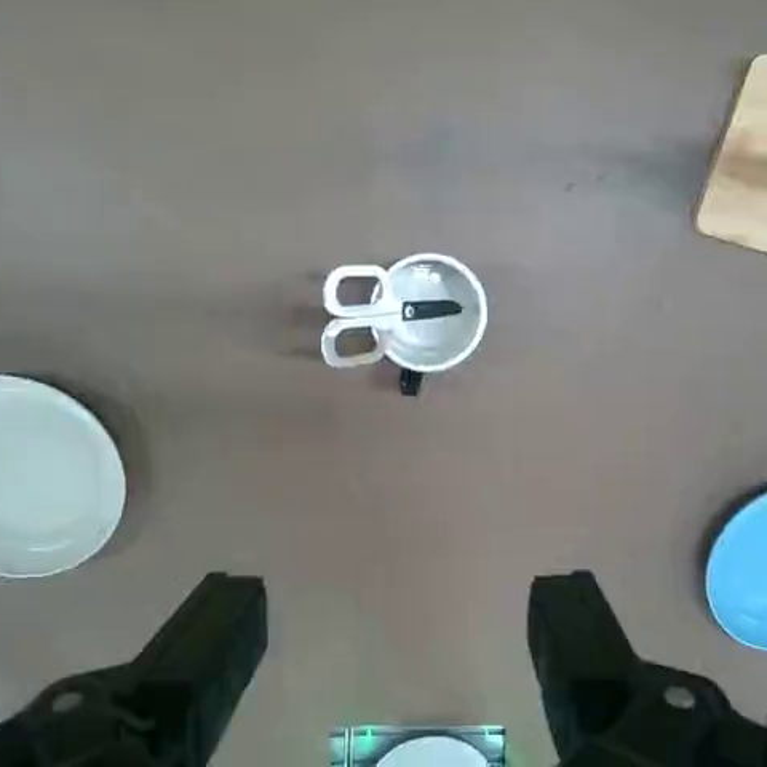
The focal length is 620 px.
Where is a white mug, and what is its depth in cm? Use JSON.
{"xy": [424, 344], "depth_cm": 53.4}
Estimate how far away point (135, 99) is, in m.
0.53
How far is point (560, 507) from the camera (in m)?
0.65
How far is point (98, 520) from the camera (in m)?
0.60
